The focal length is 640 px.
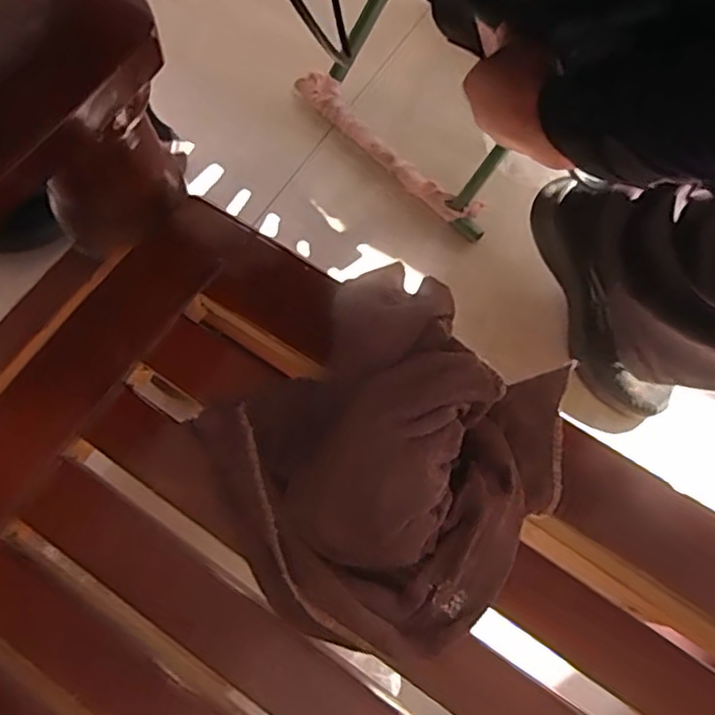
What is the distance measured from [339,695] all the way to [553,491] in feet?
0.51

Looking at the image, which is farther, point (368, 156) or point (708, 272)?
point (368, 156)

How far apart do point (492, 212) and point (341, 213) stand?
17.6 cm

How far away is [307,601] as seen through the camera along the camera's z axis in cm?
29.7

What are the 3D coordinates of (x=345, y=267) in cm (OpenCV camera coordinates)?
(-1.4, -10.4, 72.7)

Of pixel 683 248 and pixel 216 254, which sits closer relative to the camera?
pixel 216 254

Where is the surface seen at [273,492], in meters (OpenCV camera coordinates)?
(-0.040, 0.064, 0.308)

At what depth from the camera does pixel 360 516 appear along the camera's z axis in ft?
0.92

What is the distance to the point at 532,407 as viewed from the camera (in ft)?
1.15

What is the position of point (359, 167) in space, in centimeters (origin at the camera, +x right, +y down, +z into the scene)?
(0.2, -23.3, 77.2)

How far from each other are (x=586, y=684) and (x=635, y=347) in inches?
12.48

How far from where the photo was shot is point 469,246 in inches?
29.19

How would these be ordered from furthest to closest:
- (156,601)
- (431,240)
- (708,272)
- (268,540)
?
(431,240)
(708,272)
(156,601)
(268,540)

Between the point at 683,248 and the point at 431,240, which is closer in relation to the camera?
the point at 683,248

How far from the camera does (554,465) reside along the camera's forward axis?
336mm

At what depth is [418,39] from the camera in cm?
84.2

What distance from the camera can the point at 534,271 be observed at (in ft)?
2.38

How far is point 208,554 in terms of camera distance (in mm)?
344

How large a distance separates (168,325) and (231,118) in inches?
19.31

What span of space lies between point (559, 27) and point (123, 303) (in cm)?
30.0

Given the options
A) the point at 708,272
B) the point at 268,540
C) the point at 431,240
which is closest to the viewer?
the point at 268,540

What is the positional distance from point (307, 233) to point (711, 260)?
43.6 centimetres

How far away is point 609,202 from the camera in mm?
603
